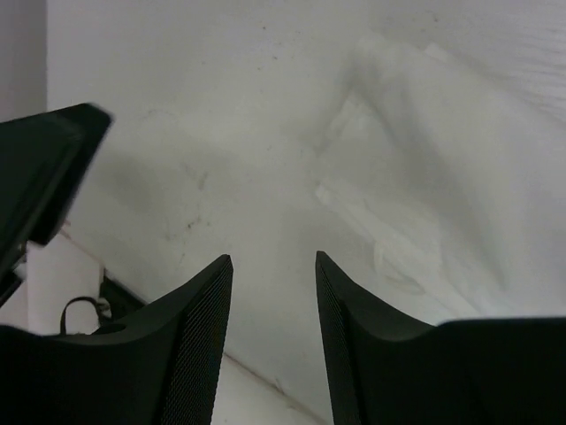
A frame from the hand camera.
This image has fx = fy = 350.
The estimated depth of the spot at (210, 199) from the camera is 33 centimetres.
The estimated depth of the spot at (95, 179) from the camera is 42 centimetres.
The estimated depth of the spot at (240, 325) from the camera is 34 centimetres.
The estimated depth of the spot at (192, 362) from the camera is 9 centimetres.
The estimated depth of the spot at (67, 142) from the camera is 11 centimetres.
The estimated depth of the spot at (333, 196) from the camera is 26 centimetres.
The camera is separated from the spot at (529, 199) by 20 centimetres.
